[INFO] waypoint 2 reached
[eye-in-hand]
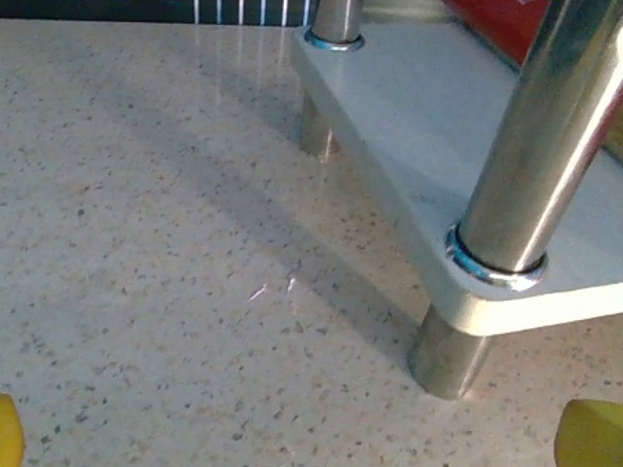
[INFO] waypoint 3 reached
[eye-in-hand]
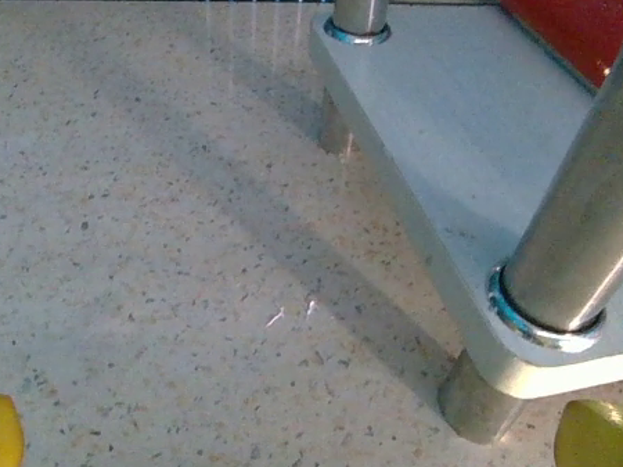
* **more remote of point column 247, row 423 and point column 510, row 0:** Point column 510, row 0.
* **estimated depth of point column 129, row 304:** 0.210 m.
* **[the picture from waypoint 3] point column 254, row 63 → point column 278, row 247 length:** 0.164 m.
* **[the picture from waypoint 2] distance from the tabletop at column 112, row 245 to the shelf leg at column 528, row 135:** 0.180 m.
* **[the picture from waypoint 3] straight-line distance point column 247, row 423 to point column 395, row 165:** 0.100 m.
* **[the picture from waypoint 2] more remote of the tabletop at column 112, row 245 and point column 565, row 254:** The tabletop at column 112, row 245.
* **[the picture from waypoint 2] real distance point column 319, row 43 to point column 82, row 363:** 0.183 m.
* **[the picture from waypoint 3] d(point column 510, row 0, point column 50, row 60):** 0.273 m.
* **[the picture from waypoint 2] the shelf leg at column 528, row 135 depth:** 0.134 m.
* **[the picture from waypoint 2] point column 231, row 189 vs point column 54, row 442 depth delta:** 0.110 m.
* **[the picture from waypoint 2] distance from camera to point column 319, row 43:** 0.268 m.
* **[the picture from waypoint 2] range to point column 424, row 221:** 0.175 m.
